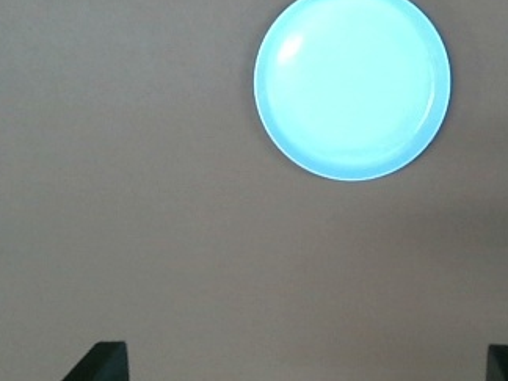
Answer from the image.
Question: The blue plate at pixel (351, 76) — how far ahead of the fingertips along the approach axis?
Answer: 0.433 m.

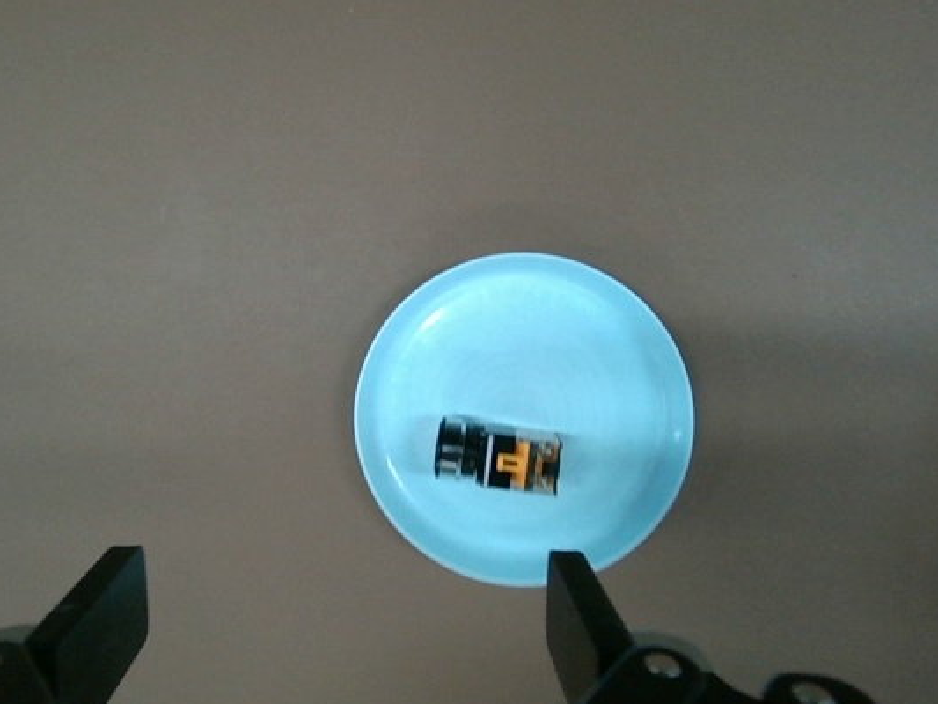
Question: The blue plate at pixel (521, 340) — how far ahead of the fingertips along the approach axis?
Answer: 0.230 m.

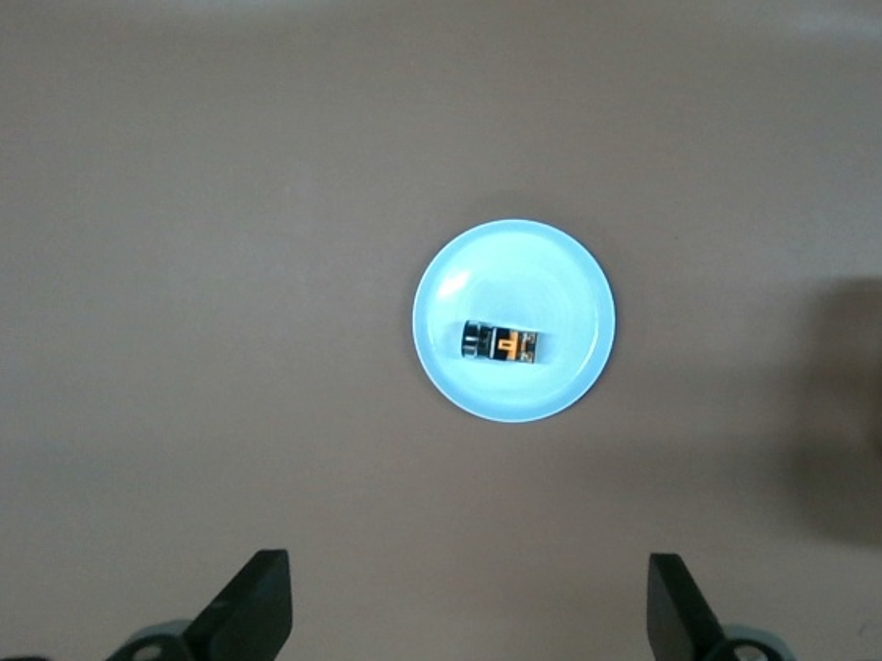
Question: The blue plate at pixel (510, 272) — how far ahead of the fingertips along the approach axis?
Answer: 0.415 m.

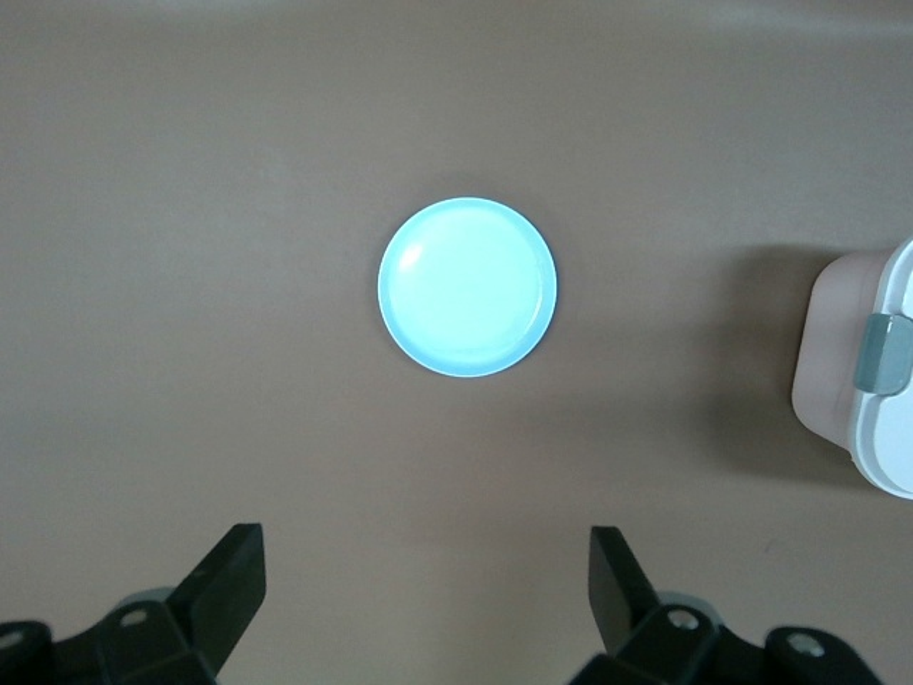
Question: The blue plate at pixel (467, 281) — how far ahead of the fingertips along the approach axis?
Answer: 0.433 m.

